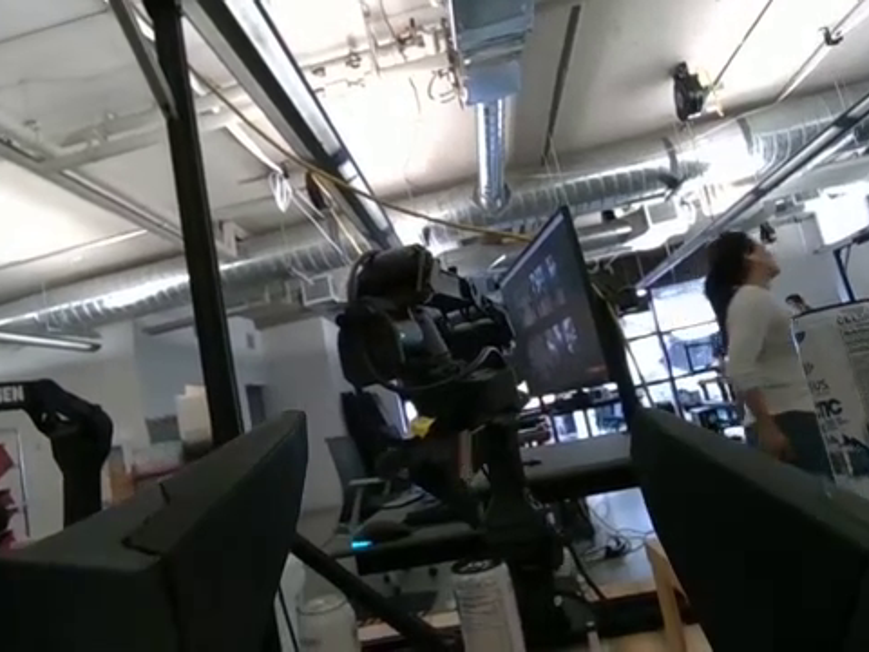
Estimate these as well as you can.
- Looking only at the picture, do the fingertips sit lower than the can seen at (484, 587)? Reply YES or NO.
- NO
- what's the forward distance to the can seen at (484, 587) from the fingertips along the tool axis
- 30.0 cm
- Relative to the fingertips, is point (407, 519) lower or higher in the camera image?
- lower
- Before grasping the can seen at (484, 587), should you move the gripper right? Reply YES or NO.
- YES
